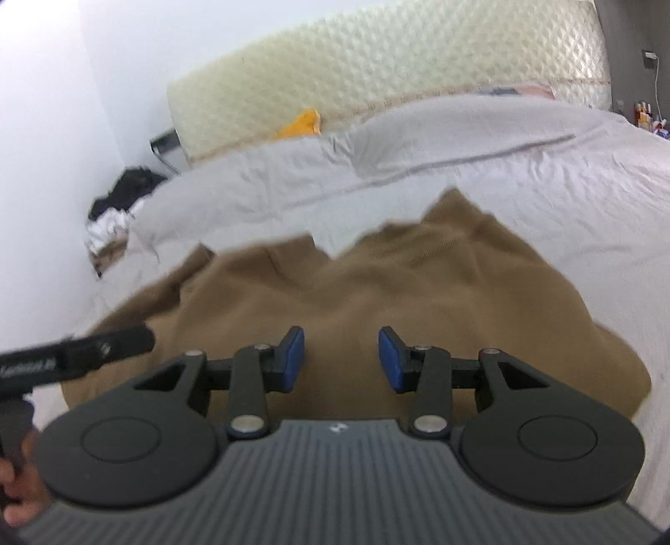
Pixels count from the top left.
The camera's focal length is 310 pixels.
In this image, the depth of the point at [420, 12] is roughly 75.2 centimeters.
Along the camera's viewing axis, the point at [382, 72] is 89.7 centimeters out.
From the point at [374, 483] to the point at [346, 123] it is 112.6 centimeters.
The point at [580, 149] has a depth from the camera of 55.3 centimeters.
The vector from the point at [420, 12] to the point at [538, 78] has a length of 49.5 centimeters.
